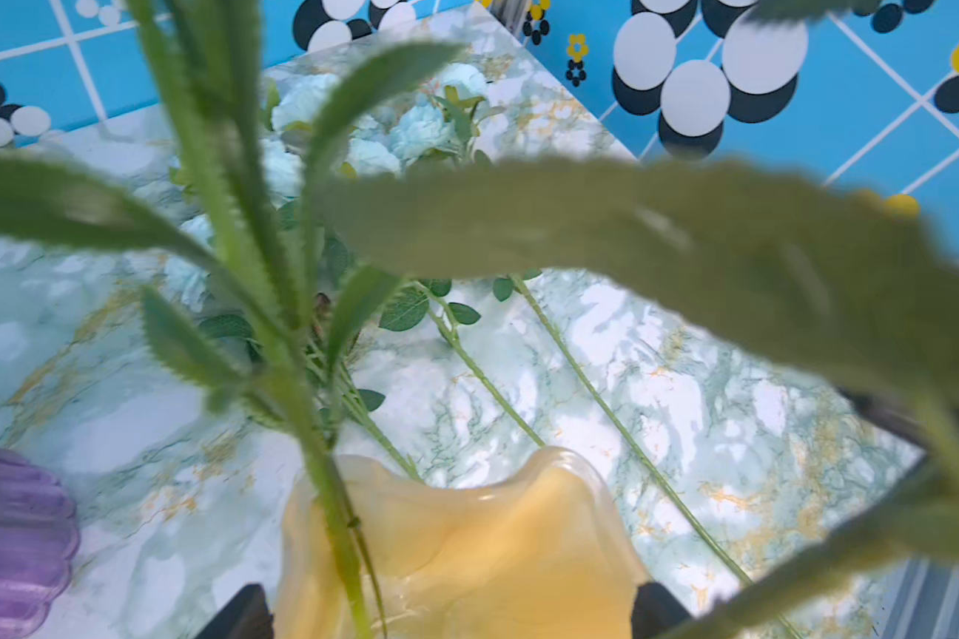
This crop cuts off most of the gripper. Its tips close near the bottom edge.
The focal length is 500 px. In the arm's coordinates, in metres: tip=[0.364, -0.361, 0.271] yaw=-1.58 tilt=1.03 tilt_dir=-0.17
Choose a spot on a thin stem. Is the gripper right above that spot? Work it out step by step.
Thin stem: at (731, 563)
Spot straight below the gripper: (337, 634)
Error right in the image ~ 0.301 m
Error up in the image ~ 0.045 m
Image right, in the arm's axes = (cos(yaw), sin(yaw)) = (cos(-1.58), sin(-1.58)) = (-0.009, -1.000)
Image up, in the arm's axes = (-sin(yaw), cos(yaw)) = (1.000, -0.009)
Move = error right * image right + error up * image up = 0.301 * (-0.009, -1.000) + 0.045 * (1.000, -0.009) = (0.042, -0.301) m
Target = tip + move = (0.364, -0.361) + (0.042, -0.301) = (0.406, -0.662) m
Length of the move = sqrt(0.042**2 + (-0.301)**2) = 0.304 m
Lined up (within 0.02 m)? 0.304 >= 0.02, so no
